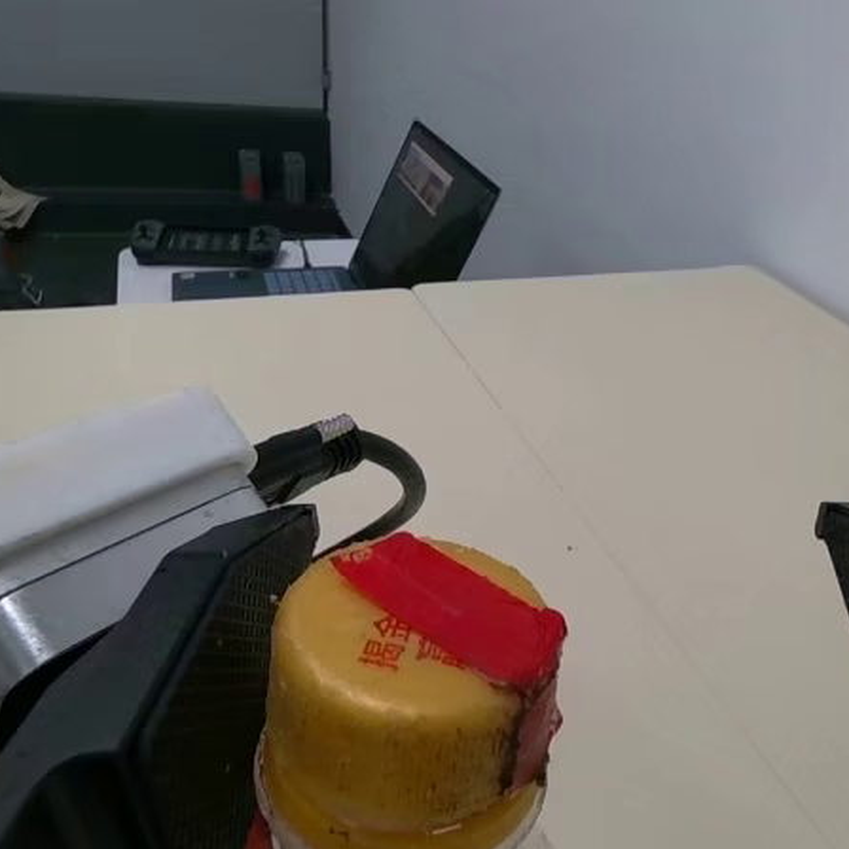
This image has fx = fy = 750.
[request] Does the yellow cap at pixel (385, 740) measure wider than 2 cm across?
[reply] yes
[request] Let me know the depth of the yellow cap at pixel (385, 740). Round it.
[reply] 7 cm
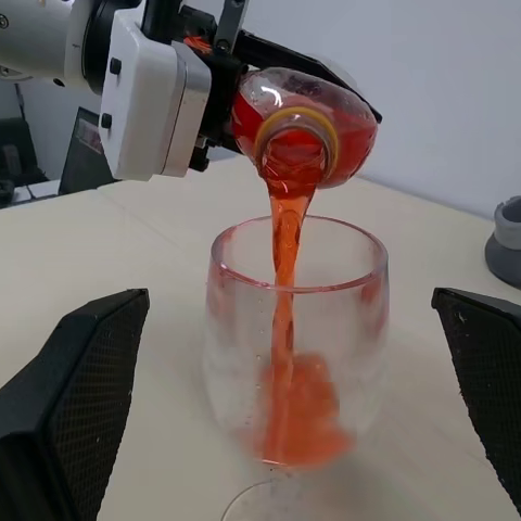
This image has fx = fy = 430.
[request] Does the bottle at pixel (307, 130) measure wider than 7 cm across?
[reply] no
[request] Let me know the depth of the bottle at pixel (307, 130). Round it.
[reply] 16 cm
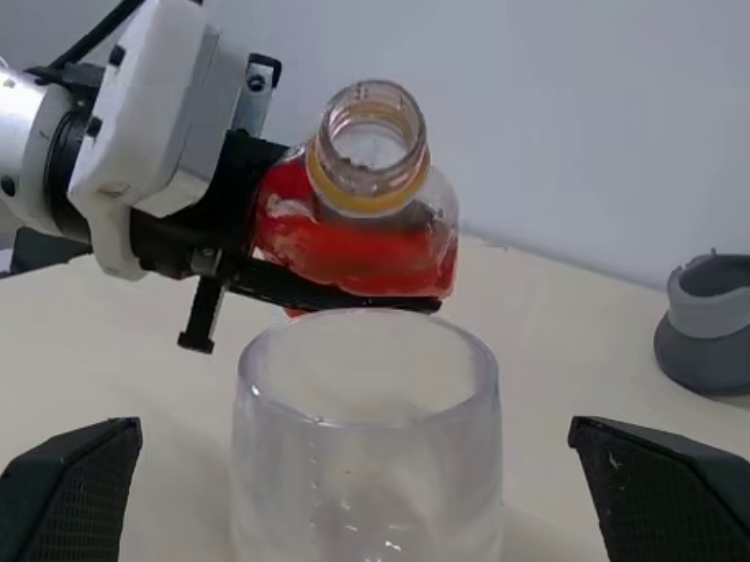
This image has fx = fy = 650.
[request] Let me know the depth of the bottle at pixel (354, 210). Round it.
[reply] 18 cm
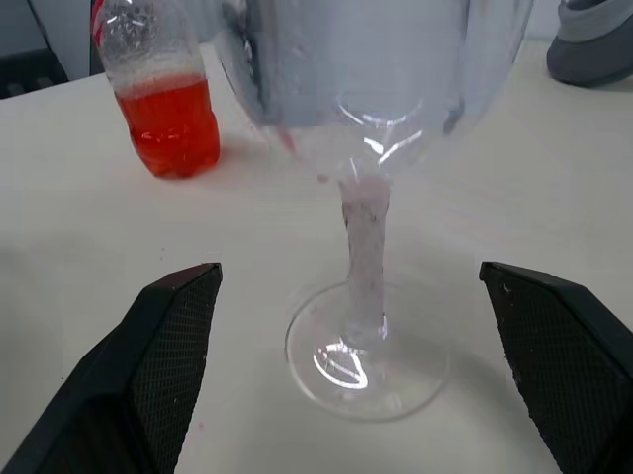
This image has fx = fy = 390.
[request] Let me know the depth of the bottle at pixel (145, 43). Round it.
[reply] 26 cm
